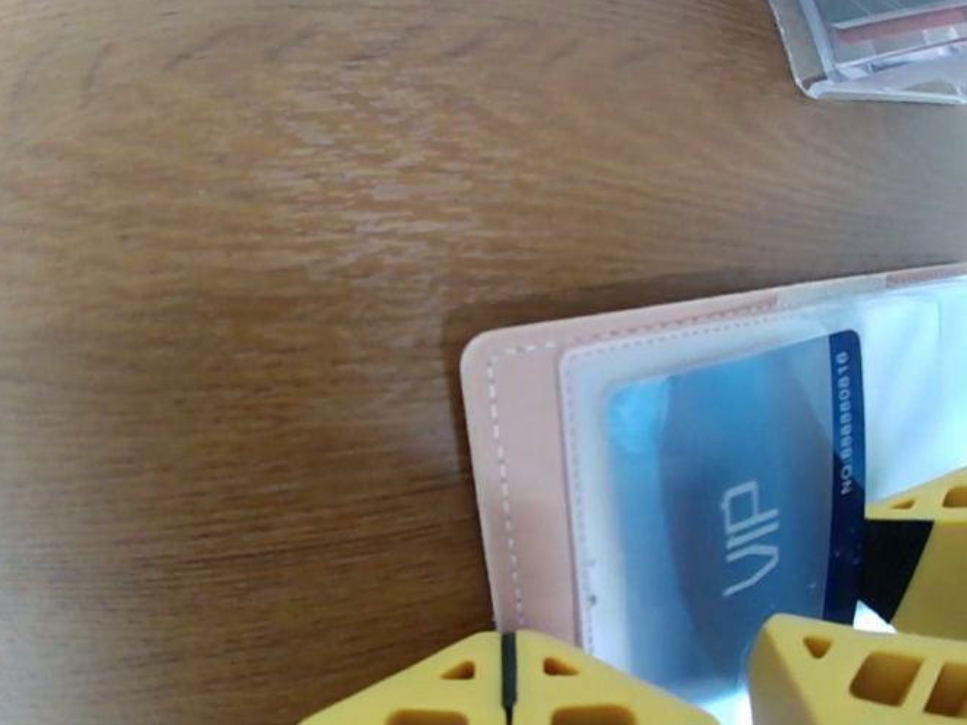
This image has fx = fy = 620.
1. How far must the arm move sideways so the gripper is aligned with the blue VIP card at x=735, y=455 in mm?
33 mm to the right
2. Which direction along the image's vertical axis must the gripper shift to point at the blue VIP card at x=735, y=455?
up
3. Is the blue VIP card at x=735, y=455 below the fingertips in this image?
no
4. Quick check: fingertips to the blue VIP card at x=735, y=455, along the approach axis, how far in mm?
19 mm
